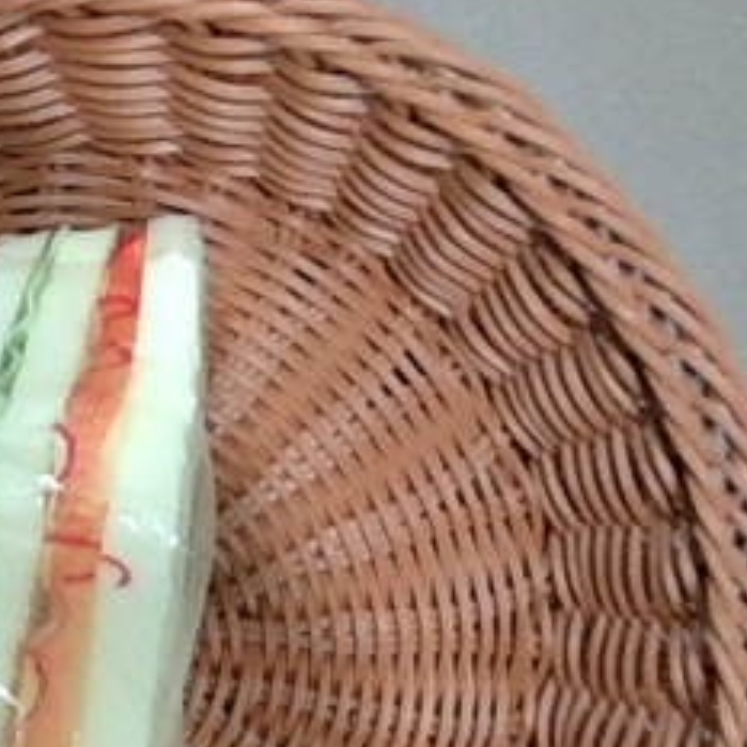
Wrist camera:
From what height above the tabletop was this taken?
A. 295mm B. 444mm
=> A
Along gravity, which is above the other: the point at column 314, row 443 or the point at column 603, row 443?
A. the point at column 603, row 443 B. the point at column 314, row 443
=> A
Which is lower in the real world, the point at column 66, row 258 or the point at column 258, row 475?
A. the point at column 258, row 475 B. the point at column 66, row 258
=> A
